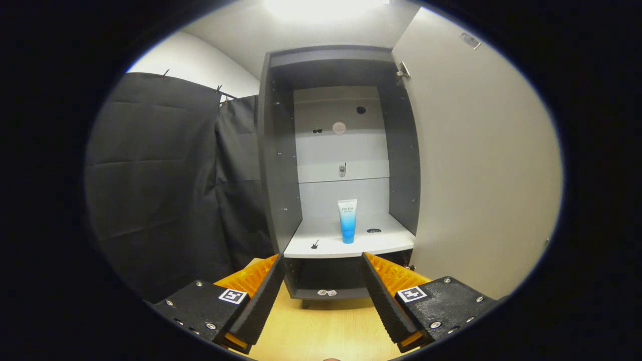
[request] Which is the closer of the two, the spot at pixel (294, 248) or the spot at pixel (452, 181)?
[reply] spot at pixel (452, 181)
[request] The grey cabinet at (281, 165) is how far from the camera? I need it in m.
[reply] 0.414
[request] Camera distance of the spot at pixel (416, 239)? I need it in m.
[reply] 0.353
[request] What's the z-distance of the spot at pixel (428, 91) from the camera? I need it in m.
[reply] 0.220
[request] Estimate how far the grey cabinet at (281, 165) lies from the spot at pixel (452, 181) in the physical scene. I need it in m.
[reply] 0.388
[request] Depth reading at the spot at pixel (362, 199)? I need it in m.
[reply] 0.593
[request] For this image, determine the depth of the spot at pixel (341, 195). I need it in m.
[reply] 0.593
